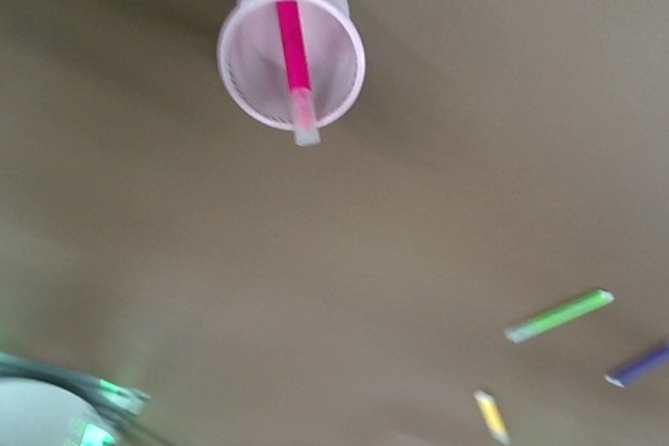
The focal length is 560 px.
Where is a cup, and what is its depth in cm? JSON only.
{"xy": [248, 65], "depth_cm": 39.2}
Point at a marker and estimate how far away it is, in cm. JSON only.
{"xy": [294, 46], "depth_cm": 37.9}
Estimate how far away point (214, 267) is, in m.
0.57
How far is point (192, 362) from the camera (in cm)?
66.6
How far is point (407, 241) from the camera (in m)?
0.58
